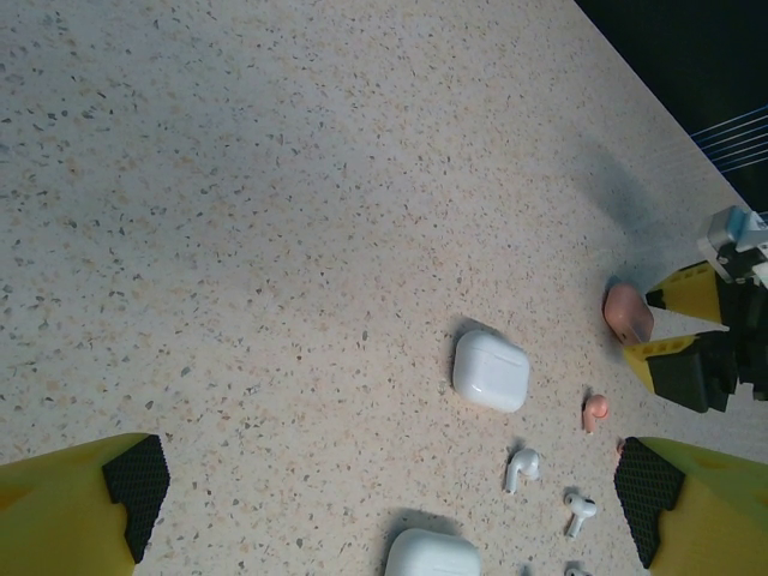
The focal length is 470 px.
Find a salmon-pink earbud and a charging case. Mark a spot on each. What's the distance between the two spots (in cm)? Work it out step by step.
Salmon-pink earbud: at (595, 407), depth ≈ 36.6 cm
Charging case: at (420, 552), depth ≈ 23.5 cm
Offset in the image plane ≈ 15.4 cm
Depth offset = 36.6 - 23.5 = 13.1 cm
Straight-line distance = √(offset in the image plane² + depth offset²) = √(15.4² + 13.1²) = 20.2 cm
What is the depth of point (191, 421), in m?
0.198
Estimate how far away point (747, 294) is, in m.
0.342
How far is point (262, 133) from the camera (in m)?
0.238
